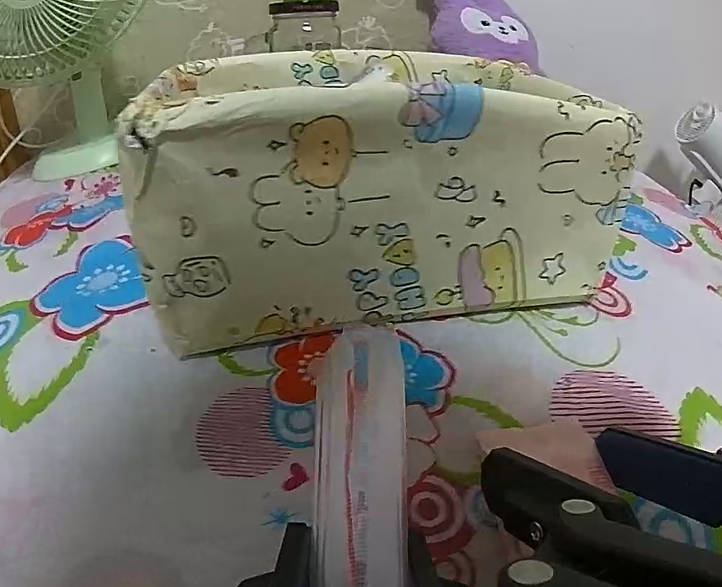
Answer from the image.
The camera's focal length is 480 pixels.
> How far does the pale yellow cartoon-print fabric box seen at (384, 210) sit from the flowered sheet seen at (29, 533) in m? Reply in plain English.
Just about 0.159 metres.
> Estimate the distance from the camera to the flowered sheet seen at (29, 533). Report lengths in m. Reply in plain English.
Approximately 0.113 metres.
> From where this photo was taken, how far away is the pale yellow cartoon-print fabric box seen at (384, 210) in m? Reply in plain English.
I'd say 0.164 metres.
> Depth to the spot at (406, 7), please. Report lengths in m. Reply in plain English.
The spot at (406, 7) sits about 0.571 metres away.
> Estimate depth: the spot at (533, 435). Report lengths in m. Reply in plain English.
Maybe 0.143 metres.
